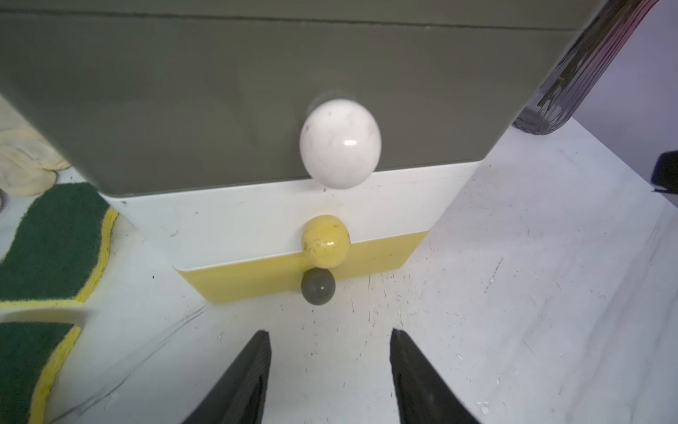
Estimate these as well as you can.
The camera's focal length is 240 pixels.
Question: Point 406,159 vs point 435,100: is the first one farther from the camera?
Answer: yes

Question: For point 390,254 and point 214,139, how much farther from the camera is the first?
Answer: The gap is 0.124 meters.

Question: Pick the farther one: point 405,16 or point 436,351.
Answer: Point 436,351 is the more distant one.

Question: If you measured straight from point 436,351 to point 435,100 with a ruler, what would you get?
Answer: The distance is about 0.205 meters.

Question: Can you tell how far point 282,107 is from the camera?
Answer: Depth: 0.083 meters.

